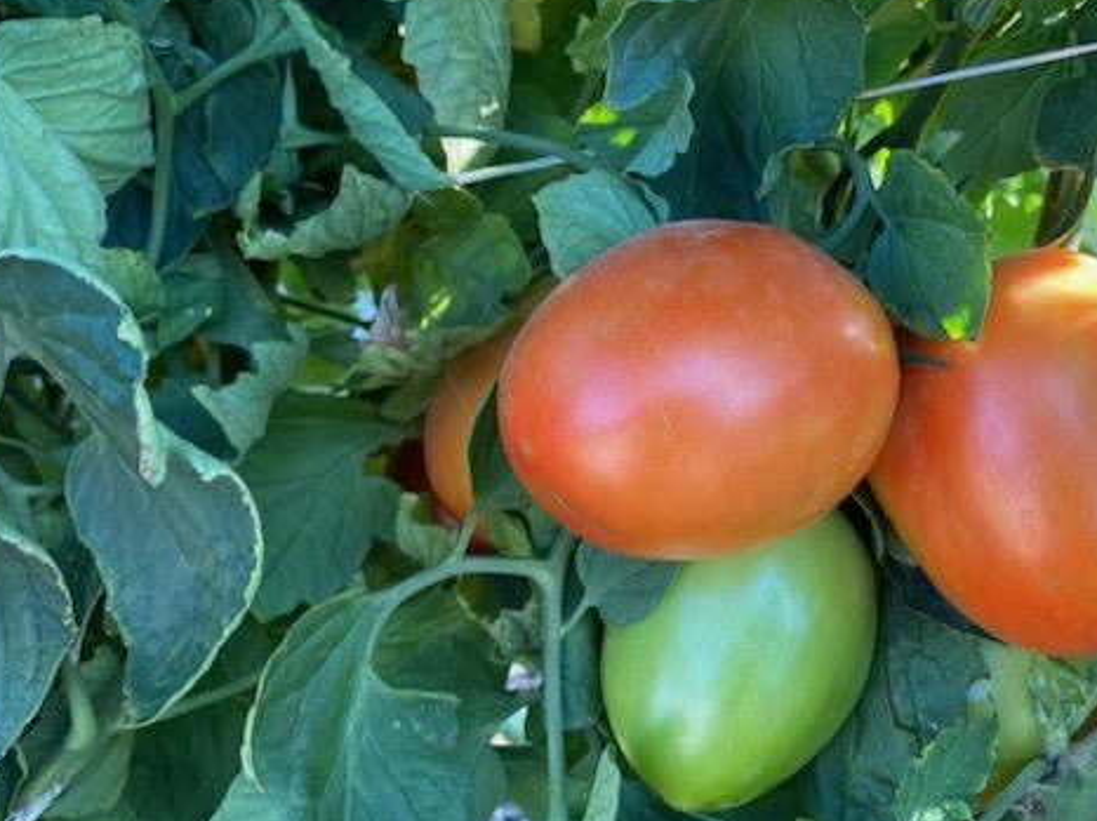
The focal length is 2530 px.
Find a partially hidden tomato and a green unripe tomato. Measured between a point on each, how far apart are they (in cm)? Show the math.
Partially hidden tomato: at (1055, 457), depth ≈ 42.6 cm
Green unripe tomato: at (742, 666), depth ≈ 46.0 cm
Offset in the image plane ≈ 6.4 cm
Depth offset = 46.0 − 42.6 = 3.4 cm
Straight-line distance = √(offset in the image plane² + depth offset²) = √(6.4² + 3.4²) = 7.2 cm
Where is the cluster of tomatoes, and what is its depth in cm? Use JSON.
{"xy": [770, 462], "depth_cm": 41.9}
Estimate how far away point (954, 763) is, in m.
0.433
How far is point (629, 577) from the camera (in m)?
0.462
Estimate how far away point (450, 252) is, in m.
0.486
